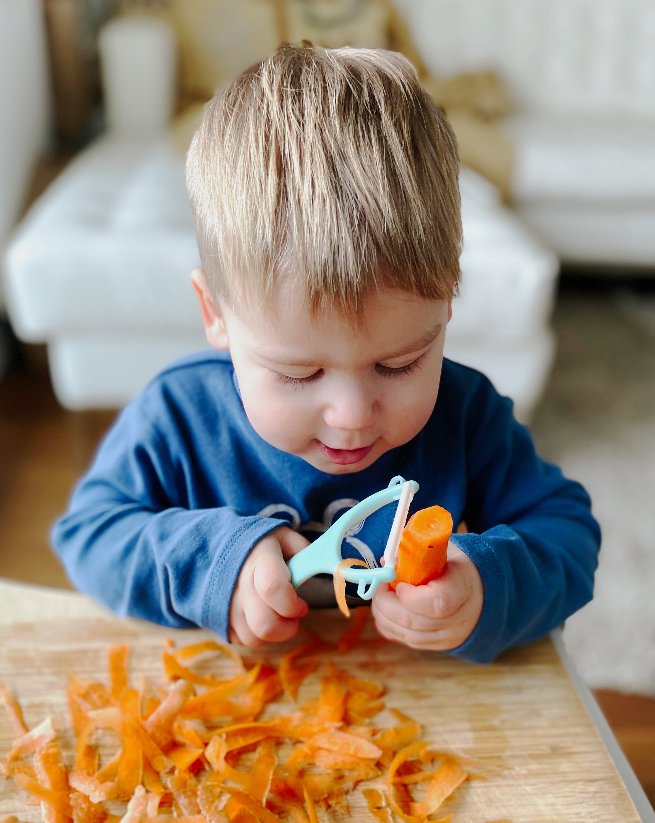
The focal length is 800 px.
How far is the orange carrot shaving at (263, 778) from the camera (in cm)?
51.2
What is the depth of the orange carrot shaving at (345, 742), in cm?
53.4
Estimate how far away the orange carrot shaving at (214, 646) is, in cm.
61.0
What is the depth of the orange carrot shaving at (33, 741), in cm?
53.4
